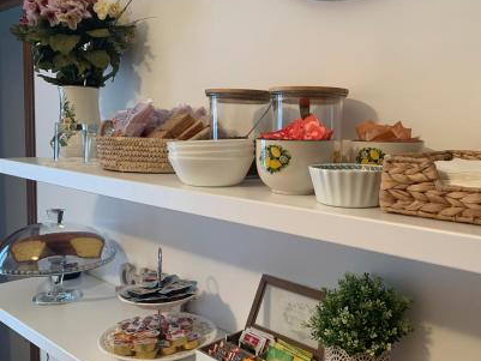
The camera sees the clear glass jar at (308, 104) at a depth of four feet.
